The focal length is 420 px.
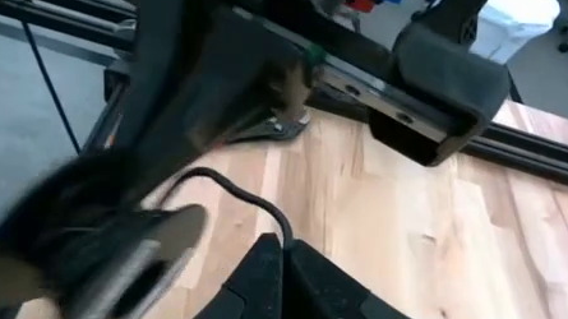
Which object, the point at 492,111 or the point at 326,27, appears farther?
the point at 326,27

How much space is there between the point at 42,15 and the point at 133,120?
506mm

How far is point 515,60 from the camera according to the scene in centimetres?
276.3

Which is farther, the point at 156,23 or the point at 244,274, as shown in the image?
the point at 156,23

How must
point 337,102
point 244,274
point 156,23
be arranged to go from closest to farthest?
point 244,274 → point 156,23 → point 337,102

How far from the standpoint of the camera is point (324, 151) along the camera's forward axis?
0.550 meters

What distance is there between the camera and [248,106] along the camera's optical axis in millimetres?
152

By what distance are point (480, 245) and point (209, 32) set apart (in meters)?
0.498

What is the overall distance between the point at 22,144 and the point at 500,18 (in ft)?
5.465

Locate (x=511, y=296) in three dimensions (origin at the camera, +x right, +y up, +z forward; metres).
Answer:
(0.260, -0.159, 0.491)

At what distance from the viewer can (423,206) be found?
54.1 centimetres

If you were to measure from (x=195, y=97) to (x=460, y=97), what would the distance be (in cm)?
8.0

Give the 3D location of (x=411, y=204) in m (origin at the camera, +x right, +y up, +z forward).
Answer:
(0.159, -0.058, 0.536)

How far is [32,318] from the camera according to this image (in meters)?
0.310

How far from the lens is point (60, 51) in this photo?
157.6cm

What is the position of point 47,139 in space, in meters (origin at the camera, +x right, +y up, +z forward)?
(-0.781, 0.067, 1.298)

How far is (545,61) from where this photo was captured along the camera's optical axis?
2886mm

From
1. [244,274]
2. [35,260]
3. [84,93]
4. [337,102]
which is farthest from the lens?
[84,93]

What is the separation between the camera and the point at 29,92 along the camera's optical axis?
4.596 ft

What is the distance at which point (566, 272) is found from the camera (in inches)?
21.44

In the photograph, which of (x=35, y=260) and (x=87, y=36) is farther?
(x=87, y=36)

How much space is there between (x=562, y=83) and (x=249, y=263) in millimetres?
3212

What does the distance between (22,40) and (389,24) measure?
67.07 inches
